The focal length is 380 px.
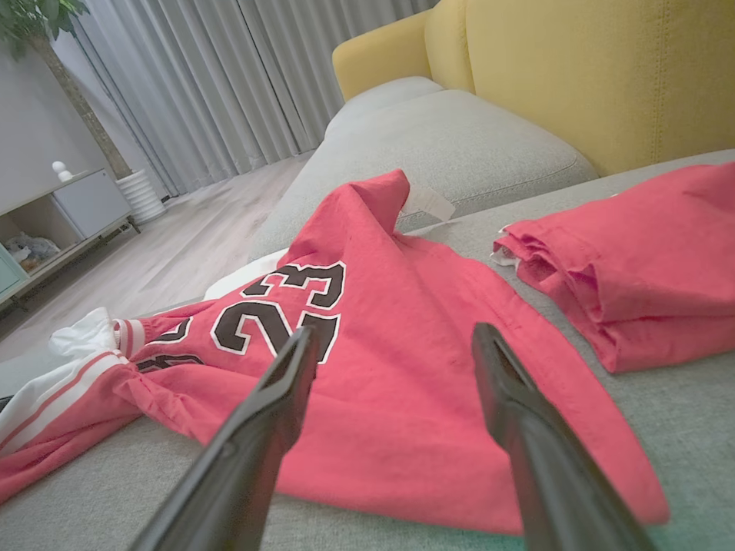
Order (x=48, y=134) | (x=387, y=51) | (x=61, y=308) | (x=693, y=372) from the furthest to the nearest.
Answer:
(x=48, y=134) > (x=387, y=51) > (x=61, y=308) > (x=693, y=372)

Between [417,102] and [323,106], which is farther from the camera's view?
[323,106]

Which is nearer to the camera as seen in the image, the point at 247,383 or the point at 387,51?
the point at 247,383

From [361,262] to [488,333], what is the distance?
6.14 inches

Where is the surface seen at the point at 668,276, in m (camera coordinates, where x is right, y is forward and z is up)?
(0.125, 0.149, 0.000)

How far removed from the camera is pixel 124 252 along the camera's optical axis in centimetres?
249.6

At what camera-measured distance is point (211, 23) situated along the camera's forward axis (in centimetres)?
317.9

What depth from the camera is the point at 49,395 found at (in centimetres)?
23.2

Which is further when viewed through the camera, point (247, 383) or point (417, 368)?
point (247, 383)

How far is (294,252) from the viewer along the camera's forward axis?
30.3 centimetres

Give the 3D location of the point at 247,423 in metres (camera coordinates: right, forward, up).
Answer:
(-0.024, 0.075, -0.030)

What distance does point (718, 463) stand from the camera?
11.5 centimetres

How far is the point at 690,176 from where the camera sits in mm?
206

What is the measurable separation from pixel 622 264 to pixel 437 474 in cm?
12.2

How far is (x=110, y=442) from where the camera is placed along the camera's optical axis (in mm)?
229

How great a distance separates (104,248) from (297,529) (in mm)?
3287

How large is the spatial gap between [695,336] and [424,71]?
266.0 cm

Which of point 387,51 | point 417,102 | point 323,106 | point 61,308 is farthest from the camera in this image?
point 323,106

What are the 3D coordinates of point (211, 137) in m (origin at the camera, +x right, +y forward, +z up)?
(-1.398, 3.581, 1.240)

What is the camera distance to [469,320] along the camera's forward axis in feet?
0.68

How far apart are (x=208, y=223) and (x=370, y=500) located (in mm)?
2505

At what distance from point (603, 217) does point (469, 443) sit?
0.15 m

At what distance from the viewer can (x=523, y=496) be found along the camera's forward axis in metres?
0.07
